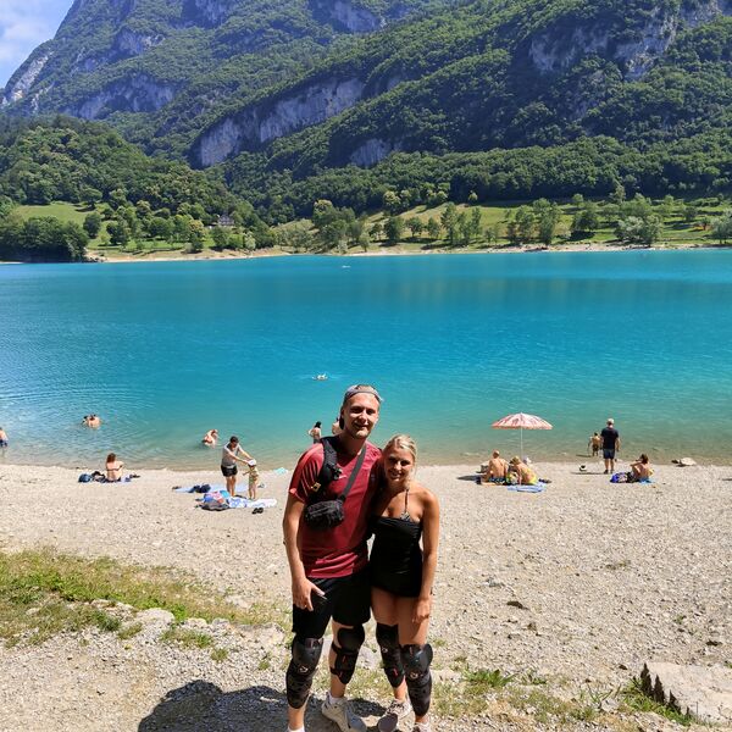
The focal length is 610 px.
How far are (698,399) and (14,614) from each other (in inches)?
1272

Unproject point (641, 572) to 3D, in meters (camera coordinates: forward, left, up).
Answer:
(12.02, -5.44, -4.09)

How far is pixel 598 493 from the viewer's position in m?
18.4

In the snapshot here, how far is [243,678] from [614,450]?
17378 millimetres

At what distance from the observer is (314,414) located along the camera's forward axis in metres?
31.1

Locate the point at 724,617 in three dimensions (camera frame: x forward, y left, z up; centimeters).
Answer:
(999, -589, -414)

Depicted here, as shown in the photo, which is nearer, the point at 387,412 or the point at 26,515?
the point at 26,515

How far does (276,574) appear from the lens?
12.0 meters

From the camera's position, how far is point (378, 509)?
5.45 metres

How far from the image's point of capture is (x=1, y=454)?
26.5m

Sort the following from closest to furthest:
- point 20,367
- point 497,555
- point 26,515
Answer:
point 497,555, point 26,515, point 20,367

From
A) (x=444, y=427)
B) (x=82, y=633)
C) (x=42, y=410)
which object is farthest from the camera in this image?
(x=42, y=410)

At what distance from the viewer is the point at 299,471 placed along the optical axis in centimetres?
518

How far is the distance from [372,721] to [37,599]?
17.4 ft

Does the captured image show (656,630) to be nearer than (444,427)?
Yes

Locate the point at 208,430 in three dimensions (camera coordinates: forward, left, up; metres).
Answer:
(29.02, 7.55, -3.06)

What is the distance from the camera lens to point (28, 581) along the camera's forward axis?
9.20 m

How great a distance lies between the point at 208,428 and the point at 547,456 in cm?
1566

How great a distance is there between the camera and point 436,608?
1058 cm

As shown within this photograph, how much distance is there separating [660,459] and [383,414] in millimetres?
12735

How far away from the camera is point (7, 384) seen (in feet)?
133

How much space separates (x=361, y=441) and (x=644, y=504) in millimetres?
14198

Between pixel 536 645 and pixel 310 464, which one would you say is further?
pixel 536 645
